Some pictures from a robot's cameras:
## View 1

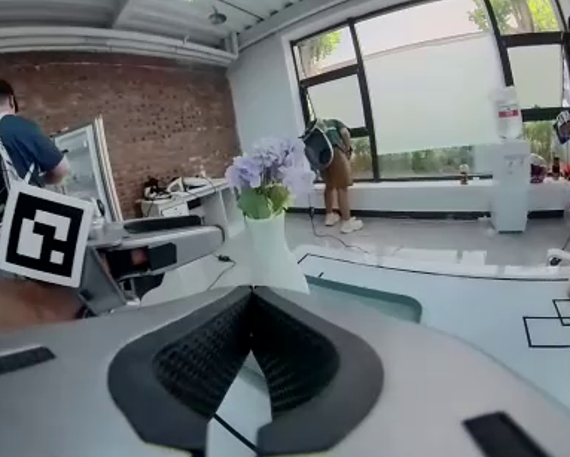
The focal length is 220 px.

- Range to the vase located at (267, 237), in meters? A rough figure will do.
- about 0.3 m
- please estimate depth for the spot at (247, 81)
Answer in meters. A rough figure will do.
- about 2.9 m
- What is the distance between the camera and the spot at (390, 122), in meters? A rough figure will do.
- about 2.5 m
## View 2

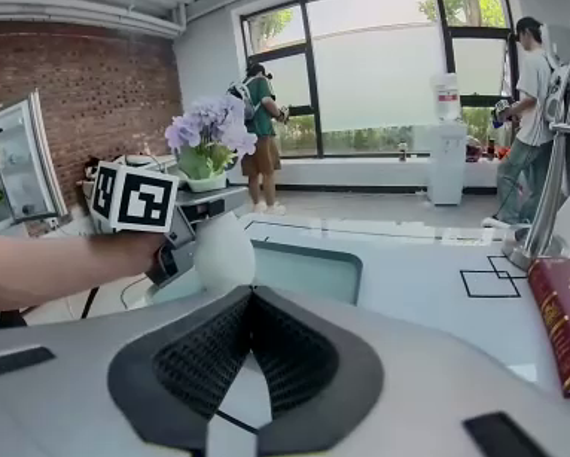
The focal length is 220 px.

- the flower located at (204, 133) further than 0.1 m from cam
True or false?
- true
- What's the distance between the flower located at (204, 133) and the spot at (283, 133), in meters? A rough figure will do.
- about 3.0 m
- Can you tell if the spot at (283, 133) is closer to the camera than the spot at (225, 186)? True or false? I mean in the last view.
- false
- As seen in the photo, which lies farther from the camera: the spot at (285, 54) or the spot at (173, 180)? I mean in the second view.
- the spot at (285, 54)
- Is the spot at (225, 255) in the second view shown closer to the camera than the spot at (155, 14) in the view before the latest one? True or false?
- true
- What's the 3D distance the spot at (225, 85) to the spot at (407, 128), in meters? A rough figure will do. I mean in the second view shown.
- about 2.5 m
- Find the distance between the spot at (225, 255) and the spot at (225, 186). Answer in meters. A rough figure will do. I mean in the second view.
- about 0.1 m
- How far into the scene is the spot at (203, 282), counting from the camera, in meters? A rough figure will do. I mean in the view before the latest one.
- about 1.9 m
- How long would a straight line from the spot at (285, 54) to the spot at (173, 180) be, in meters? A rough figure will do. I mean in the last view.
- about 3.1 m
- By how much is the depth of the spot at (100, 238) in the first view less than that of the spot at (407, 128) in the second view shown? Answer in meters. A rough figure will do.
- 2.3 m
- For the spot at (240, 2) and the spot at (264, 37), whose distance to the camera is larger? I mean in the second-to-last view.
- the spot at (264, 37)
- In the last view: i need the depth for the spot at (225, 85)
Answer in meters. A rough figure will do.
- about 2.6 m
